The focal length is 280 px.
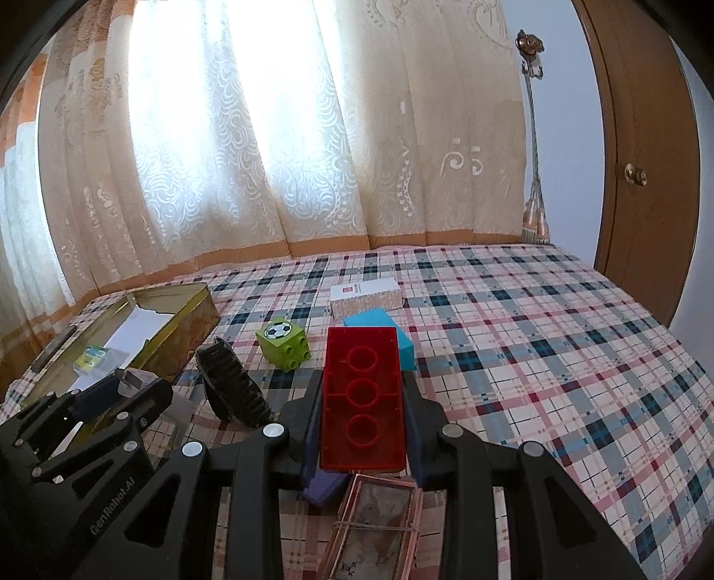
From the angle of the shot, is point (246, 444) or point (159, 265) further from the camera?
point (159, 265)

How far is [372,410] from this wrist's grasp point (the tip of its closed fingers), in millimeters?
27

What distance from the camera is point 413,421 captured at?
83 millimetres

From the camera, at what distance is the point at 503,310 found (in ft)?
0.949

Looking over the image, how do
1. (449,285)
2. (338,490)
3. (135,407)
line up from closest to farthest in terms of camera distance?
(135,407), (338,490), (449,285)

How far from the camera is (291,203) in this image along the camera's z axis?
0.447 metres

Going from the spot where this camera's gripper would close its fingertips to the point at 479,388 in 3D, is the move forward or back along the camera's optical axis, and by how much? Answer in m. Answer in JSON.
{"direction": "forward", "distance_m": 0.070}

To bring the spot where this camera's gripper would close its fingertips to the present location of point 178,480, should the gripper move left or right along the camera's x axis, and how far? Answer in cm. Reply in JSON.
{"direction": "left", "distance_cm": 4.9}

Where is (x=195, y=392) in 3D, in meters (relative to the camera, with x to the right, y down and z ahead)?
(-0.157, 0.082, 0.218)

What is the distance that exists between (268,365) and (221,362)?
0.080m

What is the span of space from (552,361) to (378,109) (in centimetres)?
42.6

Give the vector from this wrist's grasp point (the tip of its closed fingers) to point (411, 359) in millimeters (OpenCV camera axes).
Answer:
(40, 6, 87)

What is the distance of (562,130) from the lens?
38.9 cm

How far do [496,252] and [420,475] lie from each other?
458 mm

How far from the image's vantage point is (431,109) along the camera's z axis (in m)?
0.346

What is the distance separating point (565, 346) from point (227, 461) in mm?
293

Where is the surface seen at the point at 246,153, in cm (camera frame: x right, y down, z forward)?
(-19.0, -25.6, 37.7)

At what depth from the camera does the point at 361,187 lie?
0.438 meters

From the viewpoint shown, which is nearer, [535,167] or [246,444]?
[246,444]

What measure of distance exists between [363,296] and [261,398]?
0.154 metres

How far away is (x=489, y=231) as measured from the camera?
0.475m

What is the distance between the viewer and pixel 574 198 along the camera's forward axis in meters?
0.471

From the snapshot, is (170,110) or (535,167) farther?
(535,167)

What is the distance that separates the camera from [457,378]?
21.3 cm

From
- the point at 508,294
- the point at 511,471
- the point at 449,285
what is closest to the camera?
the point at 511,471

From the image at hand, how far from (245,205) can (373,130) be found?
25.6 centimetres

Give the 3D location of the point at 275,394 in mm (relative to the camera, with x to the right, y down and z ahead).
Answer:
(-73, 74, 219)
